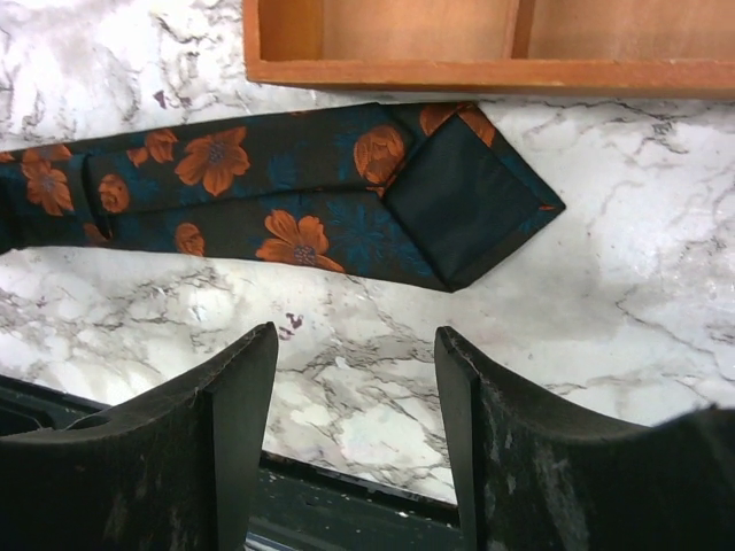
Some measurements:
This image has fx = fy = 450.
What's the camera's distance to the spot at [523, 307] in centimetres?
19.2 cm or so.
What's the distance from my viewpoint to the spot at [418, 293] in centimetres?
About 20.9 cm from the camera.
How long would a straight line from the spot at [122, 122] to the spot at [523, 307] be in centimetres?
That's roughly 23.3 cm.
Can you tell how far the spot at [564, 370] is from the camera in centimetres?
Roughly 19.3 cm from the viewpoint.
